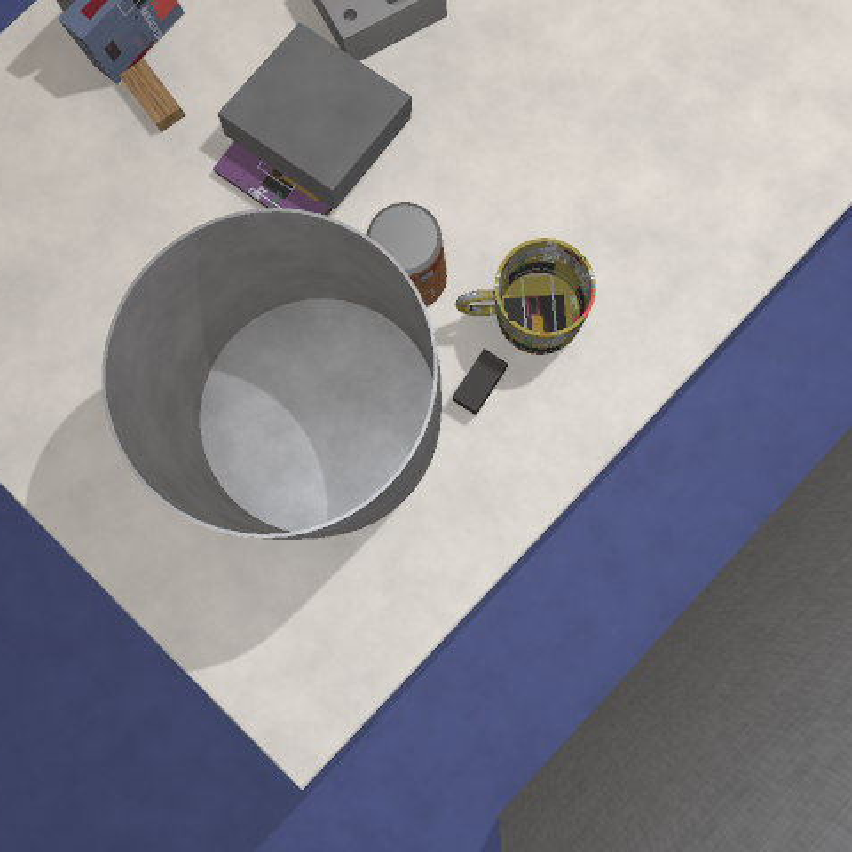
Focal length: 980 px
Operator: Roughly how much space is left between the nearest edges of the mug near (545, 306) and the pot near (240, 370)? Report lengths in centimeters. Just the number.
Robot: 4
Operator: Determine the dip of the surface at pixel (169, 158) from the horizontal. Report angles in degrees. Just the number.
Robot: 0
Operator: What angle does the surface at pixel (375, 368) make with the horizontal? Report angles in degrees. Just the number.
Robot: 0
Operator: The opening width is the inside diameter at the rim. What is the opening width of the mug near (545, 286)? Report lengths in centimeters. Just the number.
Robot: 8
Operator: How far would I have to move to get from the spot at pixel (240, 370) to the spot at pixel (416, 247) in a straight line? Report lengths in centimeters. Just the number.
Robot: 23
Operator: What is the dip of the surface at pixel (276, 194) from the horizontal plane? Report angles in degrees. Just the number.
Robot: 0
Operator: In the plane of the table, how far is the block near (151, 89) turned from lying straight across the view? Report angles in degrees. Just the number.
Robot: 53
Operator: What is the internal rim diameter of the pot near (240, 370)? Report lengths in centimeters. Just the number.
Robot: 24
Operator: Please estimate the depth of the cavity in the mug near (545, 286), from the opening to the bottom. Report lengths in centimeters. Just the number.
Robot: 9
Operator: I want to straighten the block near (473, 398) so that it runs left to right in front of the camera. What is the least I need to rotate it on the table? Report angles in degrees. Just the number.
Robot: 57
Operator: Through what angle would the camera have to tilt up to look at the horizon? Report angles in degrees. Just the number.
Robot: 81
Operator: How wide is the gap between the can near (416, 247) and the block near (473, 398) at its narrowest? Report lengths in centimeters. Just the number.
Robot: 7
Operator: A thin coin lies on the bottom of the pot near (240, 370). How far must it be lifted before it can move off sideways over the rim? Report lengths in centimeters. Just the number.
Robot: 22
